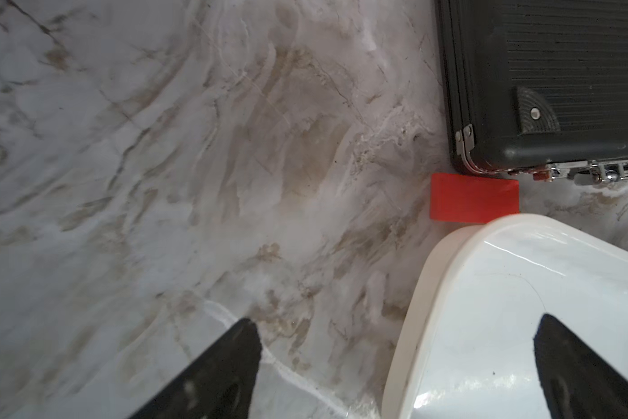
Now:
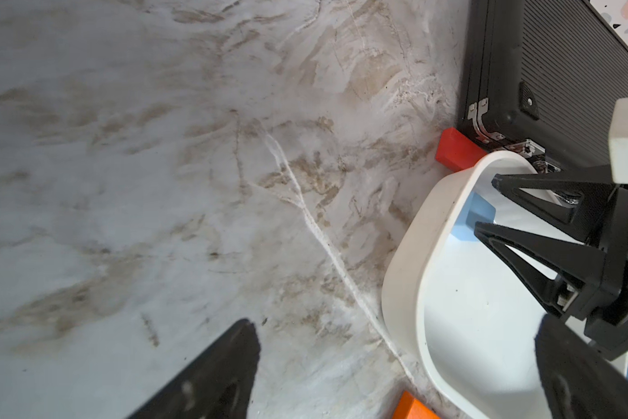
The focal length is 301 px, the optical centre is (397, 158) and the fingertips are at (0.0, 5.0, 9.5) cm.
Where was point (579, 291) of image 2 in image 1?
out of view
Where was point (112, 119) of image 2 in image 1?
[46, 368]
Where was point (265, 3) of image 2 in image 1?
[151, 149]
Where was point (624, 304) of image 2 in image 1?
out of view
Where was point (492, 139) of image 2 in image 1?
[498, 172]
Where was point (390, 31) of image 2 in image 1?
[319, 82]
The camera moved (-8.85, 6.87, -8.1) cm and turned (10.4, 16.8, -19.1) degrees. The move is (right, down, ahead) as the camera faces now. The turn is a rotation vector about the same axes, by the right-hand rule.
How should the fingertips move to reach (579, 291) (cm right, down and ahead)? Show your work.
Match in image 1: out of view, so can't triangulate
Estimated depth ≈ 16.9 cm
Right of the camera ≈ 10.2 cm
Down from the camera ≈ 7.0 cm
From the fingertips = (right, down, depth) − fingertips = (10.2, 7.0, 16.9) − (0.0, 5.0, 9.5) = (10.2, 2.0, 7.4) cm
Would closing now pinch that exact spot? no
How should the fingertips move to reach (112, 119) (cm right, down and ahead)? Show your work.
Match in image 1: (46, 368)
Lens distortion: small
Without the rotation = (46, 368) rotated by (-10.4, -16.8, 19.1) degrees = (-564, 385)
Shift in x = -564 − 112 = -676 px
Pixels from centre = -564 − 397 = -961 px
Depth = (focal length × move right − pixels from centre × move ahead) ÷ shift = (301 × (-8.85) − (-961) × (-8.1)) ÷ (-676) = (-2663.85 − 7784.1) ÷ (-676) = -10447.95 ÷ (-676) = 15.5 cm
Right of the camera = (x − centre x) × depth ÷ focal length = (112 − 397) × 15.5 ÷ 301 = -14.7 cm
Down from the camera = (y − centre y) × depth ÷ focal length = (119 − 158) × 15.5 ÷ 301 = -2.0 cm
From the fingertips = (right, down, depth) − fingertips = (-14.7, -2.0, 15.5) − (0.0, 5.0, 9.5) = (-14.7, -7.0, 6.0) cm
Would closing now pinch that exact spot? no
